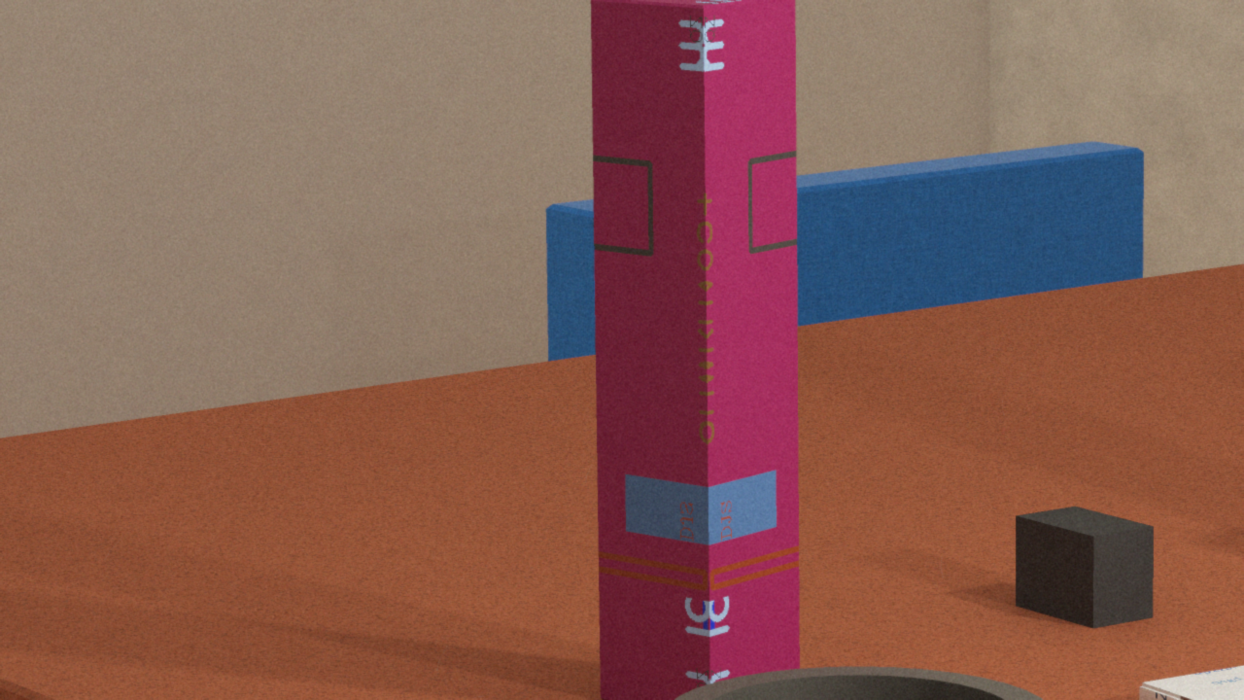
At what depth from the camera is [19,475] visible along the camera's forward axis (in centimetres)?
165.2

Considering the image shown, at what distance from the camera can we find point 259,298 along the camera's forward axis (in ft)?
15.85

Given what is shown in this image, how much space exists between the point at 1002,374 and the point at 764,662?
1.744 feet

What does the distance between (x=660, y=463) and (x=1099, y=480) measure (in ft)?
1.19

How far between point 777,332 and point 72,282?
3.44 meters

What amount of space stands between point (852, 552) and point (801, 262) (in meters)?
2.29

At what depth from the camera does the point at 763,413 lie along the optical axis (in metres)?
1.30

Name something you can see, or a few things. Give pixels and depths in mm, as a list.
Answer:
- block (1085, 567): 1401 mm

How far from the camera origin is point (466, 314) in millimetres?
5002

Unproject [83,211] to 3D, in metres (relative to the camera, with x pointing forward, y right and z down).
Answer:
(4.681, -0.547, -0.140)

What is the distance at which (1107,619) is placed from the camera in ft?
4.61

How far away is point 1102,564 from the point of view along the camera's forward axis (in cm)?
139.9

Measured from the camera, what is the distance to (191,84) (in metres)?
4.74

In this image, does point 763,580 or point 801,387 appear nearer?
point 763,580

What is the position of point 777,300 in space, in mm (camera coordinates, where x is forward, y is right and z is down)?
(1299, 44, -14)

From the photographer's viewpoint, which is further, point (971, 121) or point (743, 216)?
point (971, 121)

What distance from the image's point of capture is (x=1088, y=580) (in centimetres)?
140.1

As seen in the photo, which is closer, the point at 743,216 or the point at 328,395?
the point at 743,216
